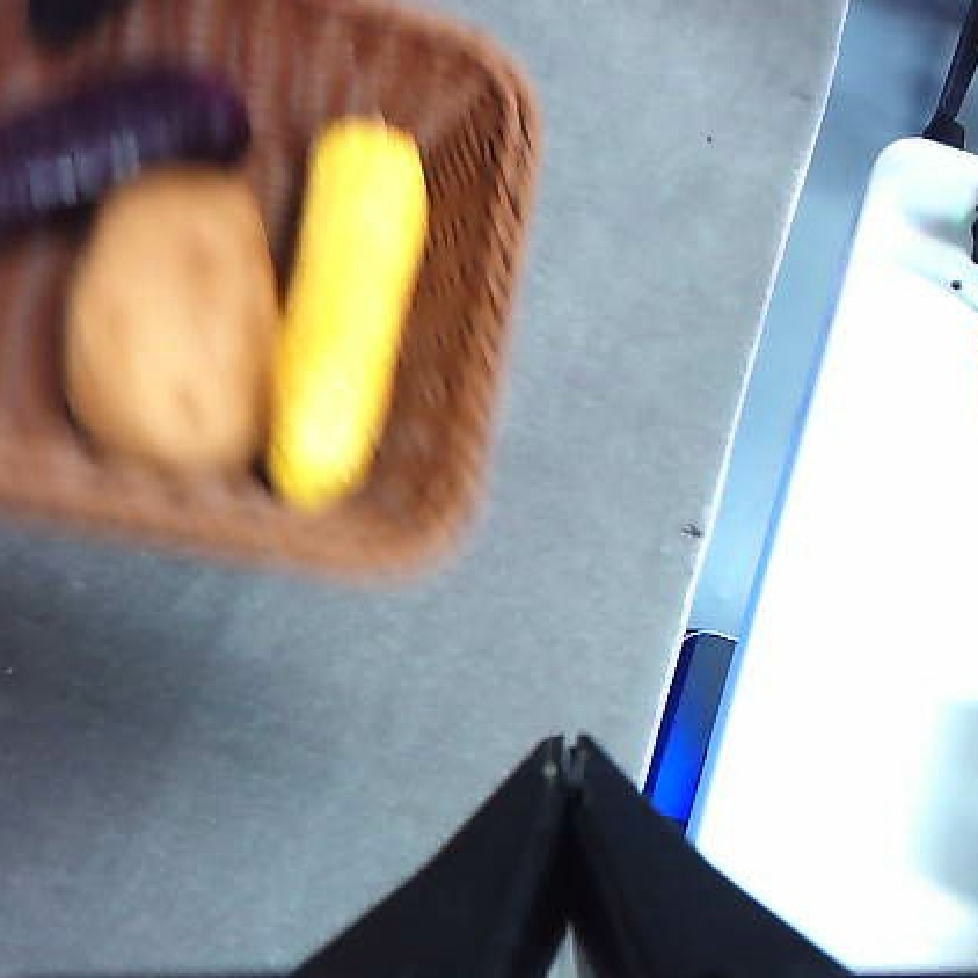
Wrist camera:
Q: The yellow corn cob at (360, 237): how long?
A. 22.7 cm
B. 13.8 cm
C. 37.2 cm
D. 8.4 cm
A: B
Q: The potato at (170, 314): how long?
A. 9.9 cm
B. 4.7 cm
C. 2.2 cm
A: A
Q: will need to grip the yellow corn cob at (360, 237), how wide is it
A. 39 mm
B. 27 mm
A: A
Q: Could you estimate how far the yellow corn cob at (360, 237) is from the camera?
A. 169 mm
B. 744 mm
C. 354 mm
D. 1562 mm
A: C
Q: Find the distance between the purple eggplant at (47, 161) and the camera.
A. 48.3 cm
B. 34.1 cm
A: B
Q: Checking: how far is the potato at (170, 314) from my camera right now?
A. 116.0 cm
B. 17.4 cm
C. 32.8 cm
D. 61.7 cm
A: C
